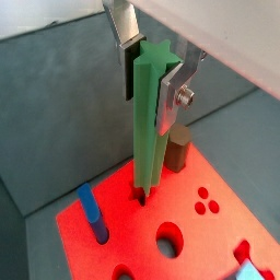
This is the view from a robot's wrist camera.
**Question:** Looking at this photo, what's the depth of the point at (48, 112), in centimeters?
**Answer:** 28.8 cm.

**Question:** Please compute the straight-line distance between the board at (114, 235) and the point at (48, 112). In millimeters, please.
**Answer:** 187 mm.

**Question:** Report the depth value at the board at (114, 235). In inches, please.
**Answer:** 8.9 in.

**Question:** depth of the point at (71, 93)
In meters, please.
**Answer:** 0.298 m.

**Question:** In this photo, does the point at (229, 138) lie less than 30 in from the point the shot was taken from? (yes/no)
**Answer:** Yes.

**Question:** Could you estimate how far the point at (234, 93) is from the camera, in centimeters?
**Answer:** 42.1 cm.

